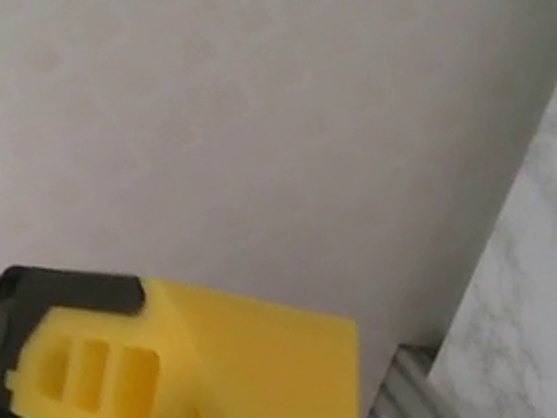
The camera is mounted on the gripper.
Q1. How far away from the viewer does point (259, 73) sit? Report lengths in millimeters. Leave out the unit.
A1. 652

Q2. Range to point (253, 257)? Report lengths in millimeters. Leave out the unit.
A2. 702

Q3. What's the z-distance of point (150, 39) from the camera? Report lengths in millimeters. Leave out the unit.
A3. 619

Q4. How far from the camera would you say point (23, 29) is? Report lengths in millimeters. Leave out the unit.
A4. 589

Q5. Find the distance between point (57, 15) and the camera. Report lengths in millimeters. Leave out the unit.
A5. 594

